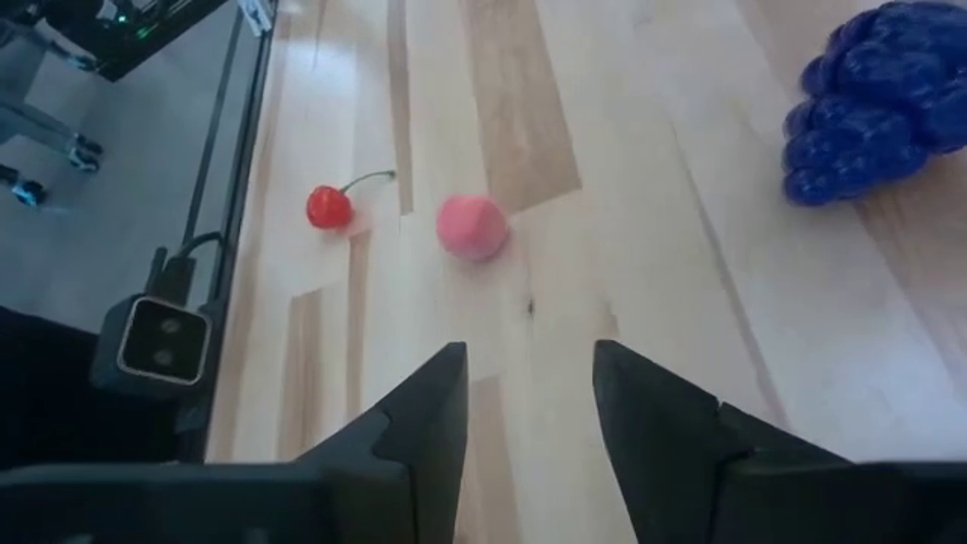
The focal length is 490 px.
* **the red cherry @ [327, 204] range from camera (centimeters):** 27
